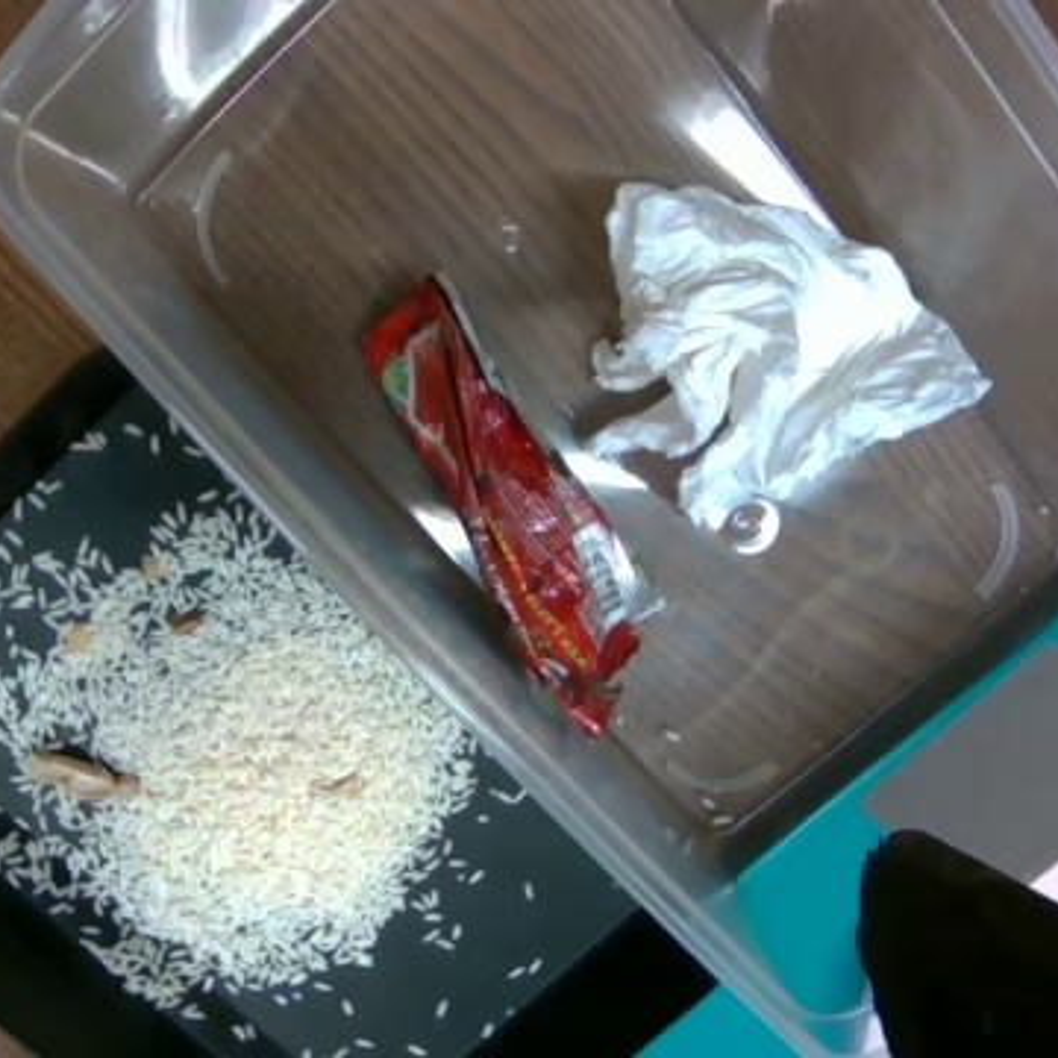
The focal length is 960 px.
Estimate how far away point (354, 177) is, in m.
0.283
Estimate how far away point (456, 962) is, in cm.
33.7
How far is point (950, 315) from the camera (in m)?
0.296
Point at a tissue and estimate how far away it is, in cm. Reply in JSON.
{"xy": [792, 339], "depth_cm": 24.4}
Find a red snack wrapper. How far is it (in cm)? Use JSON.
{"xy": [568, 589], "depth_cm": 28.5}
